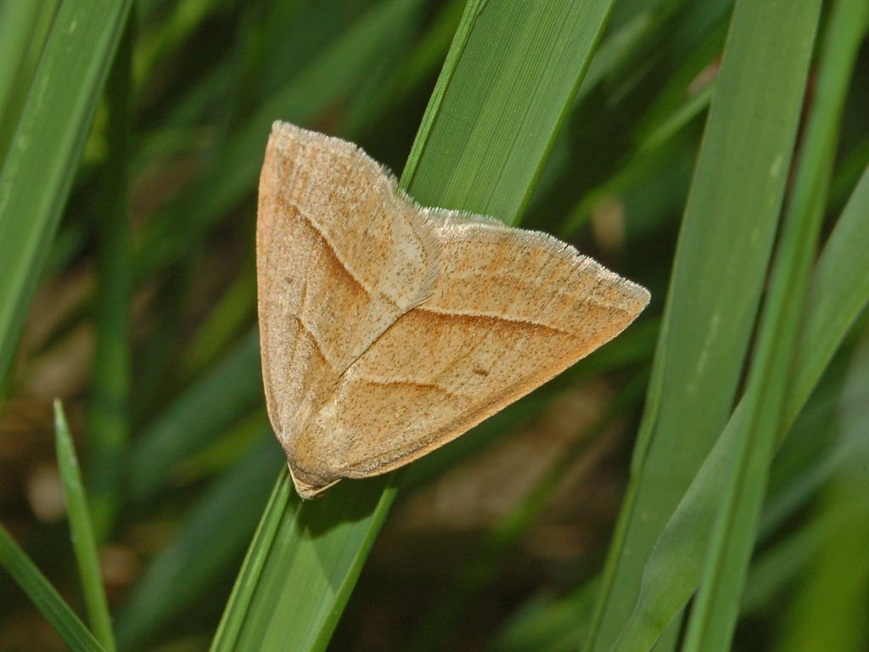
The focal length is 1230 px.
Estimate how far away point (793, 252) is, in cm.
4.0
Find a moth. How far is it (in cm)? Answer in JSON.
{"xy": [402, 313], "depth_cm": 5.9}
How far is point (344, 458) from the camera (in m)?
0.06
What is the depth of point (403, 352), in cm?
6.0
